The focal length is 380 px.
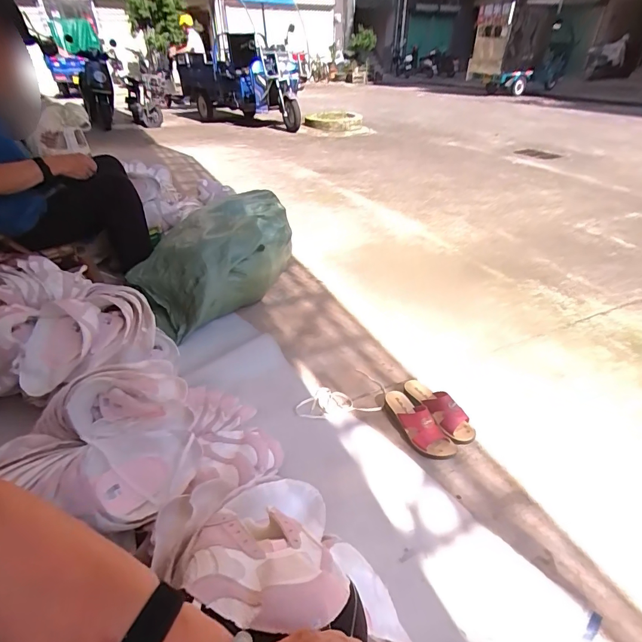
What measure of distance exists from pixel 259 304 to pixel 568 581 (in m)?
1.159

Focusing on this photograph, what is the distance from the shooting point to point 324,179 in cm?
273.9

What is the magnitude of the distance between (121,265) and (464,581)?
154.9 centimetres

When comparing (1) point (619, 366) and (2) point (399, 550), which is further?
(1) point (619, 366)

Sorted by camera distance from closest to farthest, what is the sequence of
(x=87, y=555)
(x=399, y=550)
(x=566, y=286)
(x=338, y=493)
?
(x=87, y=555) → (x=399, y=550) → (x=338, y=493) → (x=566, y=286)

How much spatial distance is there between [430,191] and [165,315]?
2.063 m

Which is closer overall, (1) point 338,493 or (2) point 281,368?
(1) point 338,493

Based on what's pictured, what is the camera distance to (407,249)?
1911 millimetres

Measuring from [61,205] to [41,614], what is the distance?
1.340m

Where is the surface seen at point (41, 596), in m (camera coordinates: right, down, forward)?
(-0.167, 0.164, 0.228)

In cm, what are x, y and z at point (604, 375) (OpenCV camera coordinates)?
(88.0, 17.0, 118.7)

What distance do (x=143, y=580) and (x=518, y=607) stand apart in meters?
0.704

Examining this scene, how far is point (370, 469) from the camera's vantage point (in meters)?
0.885

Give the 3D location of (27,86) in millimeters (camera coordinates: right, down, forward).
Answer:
(-915, -730, 1191)

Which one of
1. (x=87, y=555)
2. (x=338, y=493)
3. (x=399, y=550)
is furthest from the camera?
(x=338, y=493)

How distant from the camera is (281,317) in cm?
136.5

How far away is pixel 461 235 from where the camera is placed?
2103mm

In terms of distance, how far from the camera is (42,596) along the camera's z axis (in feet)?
0.750

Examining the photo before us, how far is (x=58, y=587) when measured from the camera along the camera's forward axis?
23.3 cm

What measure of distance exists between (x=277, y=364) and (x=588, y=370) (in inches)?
38.27

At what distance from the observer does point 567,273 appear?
1.806 meters

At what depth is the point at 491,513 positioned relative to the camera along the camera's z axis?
2.683 ft
